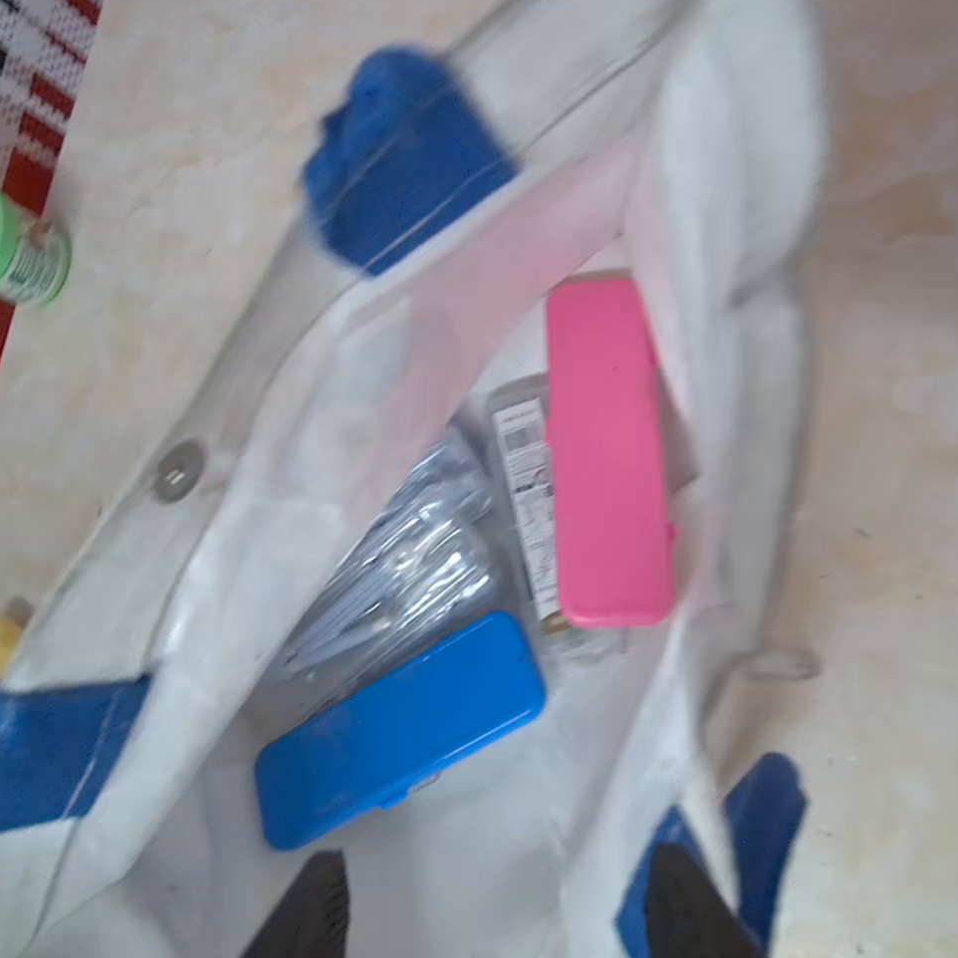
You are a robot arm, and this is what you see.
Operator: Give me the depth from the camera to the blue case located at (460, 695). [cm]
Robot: I'd estimate 30.5 centimetres.
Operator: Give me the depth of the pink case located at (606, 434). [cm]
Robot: I'd estimate 30.6 centimetres.
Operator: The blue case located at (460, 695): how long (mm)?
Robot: I'd say 152 millimetres.
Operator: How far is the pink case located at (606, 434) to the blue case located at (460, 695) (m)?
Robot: Close to 0.129 metres.
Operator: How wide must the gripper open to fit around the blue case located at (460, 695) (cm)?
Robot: About 4.9 centimetres, judging by the image.
